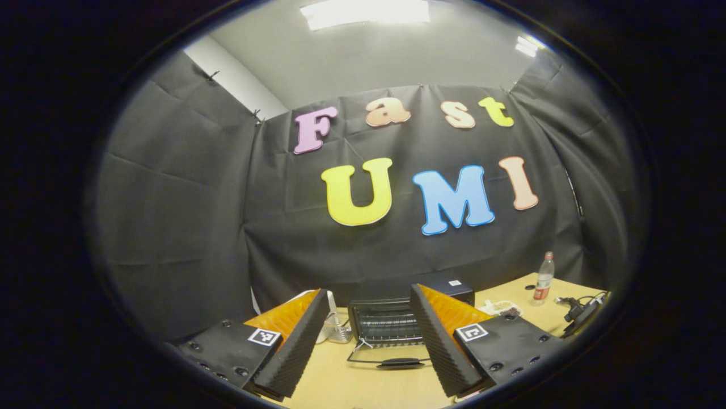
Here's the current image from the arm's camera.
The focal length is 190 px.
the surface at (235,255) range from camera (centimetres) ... 75.2
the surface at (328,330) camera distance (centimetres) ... 46.8
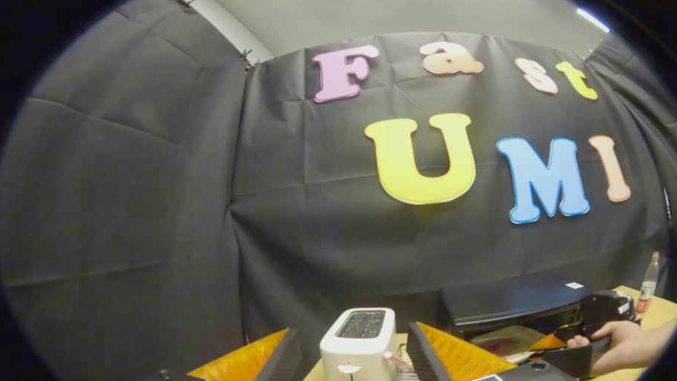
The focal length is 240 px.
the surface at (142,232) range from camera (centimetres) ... 46.7
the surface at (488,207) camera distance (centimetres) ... 61.8
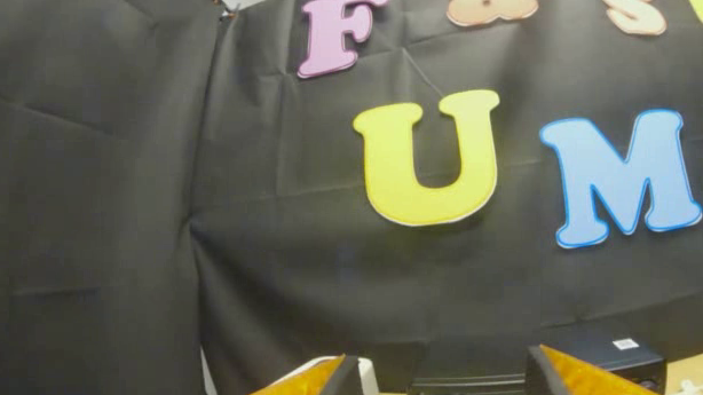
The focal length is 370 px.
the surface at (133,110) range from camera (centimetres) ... 86.7
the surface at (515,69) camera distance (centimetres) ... 79.4
